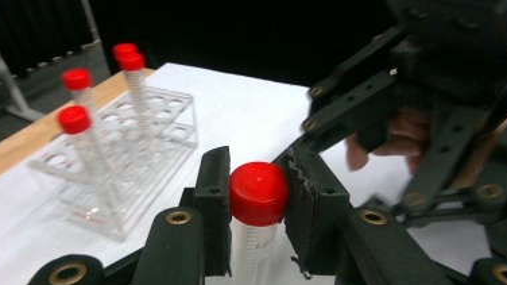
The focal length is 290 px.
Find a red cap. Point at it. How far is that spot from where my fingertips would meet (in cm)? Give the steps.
Where the fingertips would meet: pixel (255, 182), depth ~ 11.4 cm
Red cap: pixel (259, 185), depth ~ 8.3 cm
Forward = object depth - fingertip depth = 8.3 - 11.4 = -3.1 cm
Right of the fingertips ~ -0.1 cm
Down from the fingertips ~ -0.1 cm
Straight-line distance = sqrt(forward**2 + right**2 + down**2) = sqrt((-3.1)**2 + (-0.1)**2 + (-0.1)**2) = 3.1 cm
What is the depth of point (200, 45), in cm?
122.5
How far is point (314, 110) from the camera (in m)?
0.169
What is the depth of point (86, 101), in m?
0.263
